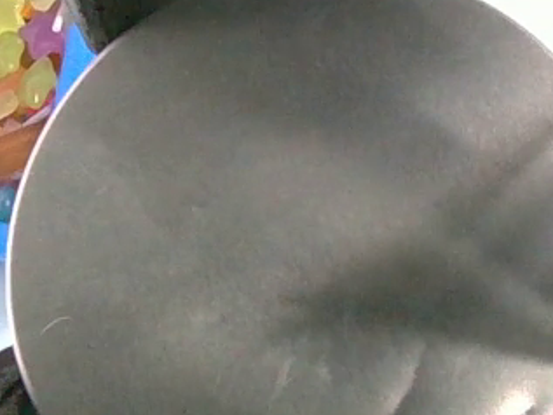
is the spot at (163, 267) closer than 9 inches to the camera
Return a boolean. true
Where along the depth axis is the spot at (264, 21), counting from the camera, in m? approximately 0.103 metres
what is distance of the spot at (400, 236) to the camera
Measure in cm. approximately 9.4 centimetres
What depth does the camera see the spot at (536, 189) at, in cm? approximately 9.4 centimetres
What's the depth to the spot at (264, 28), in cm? approximately 10.3 centimetres
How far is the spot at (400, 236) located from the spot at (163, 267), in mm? approximately 30 millimetres
